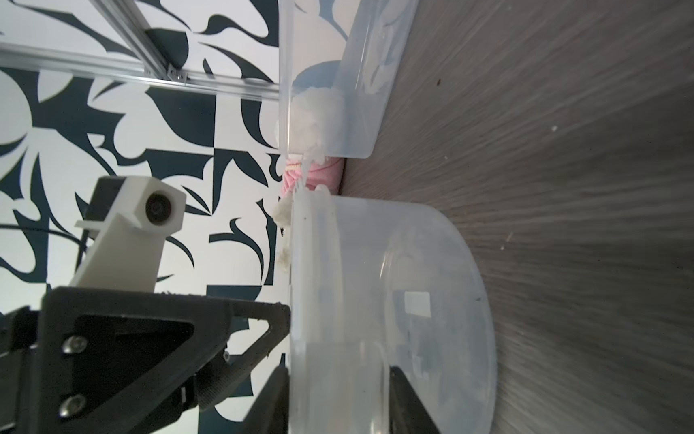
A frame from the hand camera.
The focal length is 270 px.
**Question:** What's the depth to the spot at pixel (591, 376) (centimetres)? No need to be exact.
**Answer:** 8

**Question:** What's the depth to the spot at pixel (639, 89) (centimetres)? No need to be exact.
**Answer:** 7

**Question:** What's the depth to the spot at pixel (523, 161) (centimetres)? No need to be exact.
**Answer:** 10

